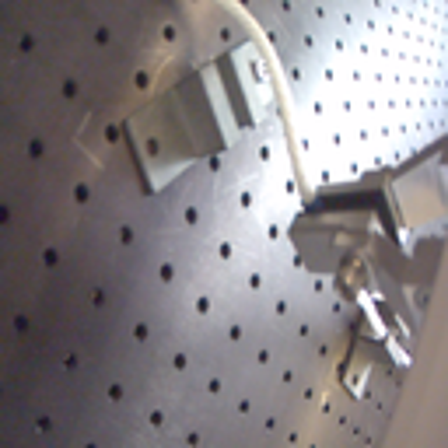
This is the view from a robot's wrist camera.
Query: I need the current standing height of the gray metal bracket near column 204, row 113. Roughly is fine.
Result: 3 cm
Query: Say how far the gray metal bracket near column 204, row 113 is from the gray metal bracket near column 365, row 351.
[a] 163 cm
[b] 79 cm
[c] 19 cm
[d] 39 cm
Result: [c]
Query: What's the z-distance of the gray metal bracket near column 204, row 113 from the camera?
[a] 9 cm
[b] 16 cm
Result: [b]
